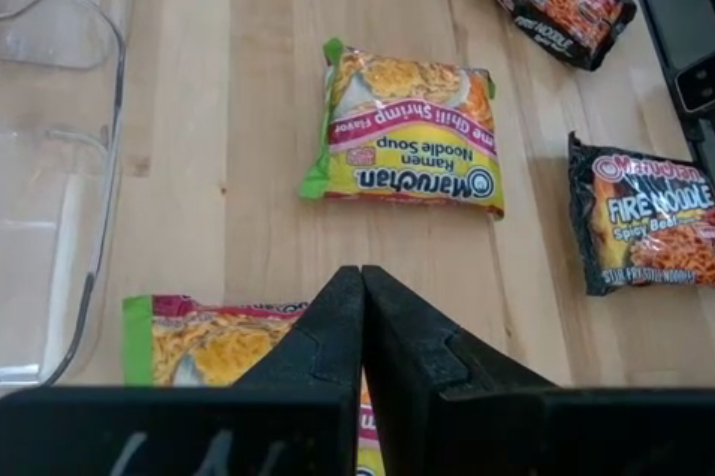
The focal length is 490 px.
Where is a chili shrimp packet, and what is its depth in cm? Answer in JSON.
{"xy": [407, 153], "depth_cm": 30.9}
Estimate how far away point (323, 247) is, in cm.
31.1
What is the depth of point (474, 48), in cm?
40.9
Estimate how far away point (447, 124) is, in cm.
32.3
